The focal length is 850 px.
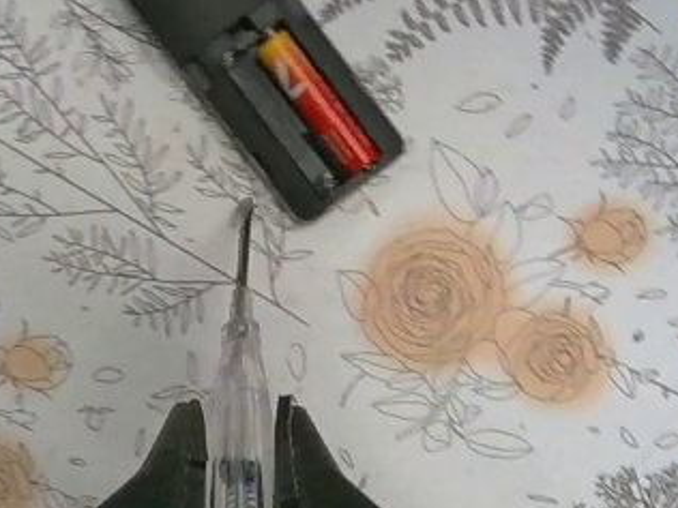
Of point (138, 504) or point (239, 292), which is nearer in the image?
point (138, 504)

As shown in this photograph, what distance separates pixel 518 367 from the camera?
0.26m

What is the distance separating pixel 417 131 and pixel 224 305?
0.07 meters

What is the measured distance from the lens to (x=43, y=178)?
234mm

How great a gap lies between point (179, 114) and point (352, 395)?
0.313 ft

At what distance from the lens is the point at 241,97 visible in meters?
0.23

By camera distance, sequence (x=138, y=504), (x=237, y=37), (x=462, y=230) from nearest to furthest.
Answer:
(x=138, y=504) < (x=237, y=37) < (x=462, y=230)

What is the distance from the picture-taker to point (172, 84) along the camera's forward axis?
0.782 ft

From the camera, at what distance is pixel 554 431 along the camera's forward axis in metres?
0.26

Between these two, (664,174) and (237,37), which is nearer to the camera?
(237,37)

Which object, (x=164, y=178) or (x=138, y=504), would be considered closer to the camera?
(x=138, y=504)

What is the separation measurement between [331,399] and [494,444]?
5.1 centimetres

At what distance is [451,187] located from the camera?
9.85 inches

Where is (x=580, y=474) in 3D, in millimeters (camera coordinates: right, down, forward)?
(73, 67, 259)

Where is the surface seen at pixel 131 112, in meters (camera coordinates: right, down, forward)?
(-0.059, -0.040, 0.237)

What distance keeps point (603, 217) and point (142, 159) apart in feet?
0.44

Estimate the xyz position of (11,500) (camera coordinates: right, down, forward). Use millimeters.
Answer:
(-96, 72, 235)

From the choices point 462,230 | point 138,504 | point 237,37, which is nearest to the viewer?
point 138,504

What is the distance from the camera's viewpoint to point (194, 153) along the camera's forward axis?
0.24 m

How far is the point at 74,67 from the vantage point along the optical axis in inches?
9.23

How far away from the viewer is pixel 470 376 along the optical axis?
0.830 ft

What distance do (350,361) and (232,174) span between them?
0.06 m

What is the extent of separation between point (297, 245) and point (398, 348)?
0.04 m
